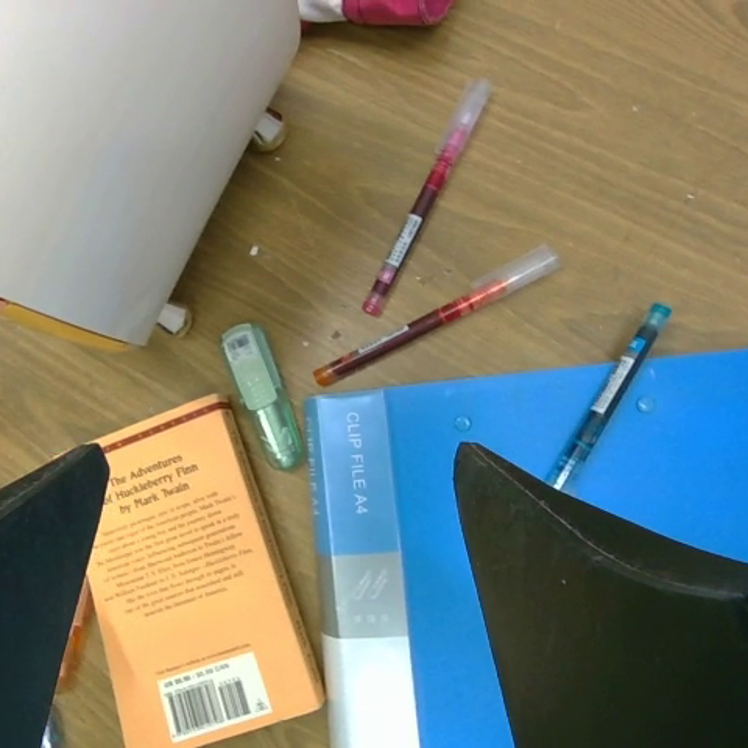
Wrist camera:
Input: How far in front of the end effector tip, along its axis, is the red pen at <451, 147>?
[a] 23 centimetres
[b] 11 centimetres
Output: a
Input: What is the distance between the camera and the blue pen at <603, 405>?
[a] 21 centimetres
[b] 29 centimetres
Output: b
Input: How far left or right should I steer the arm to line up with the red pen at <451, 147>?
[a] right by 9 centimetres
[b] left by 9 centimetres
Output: a
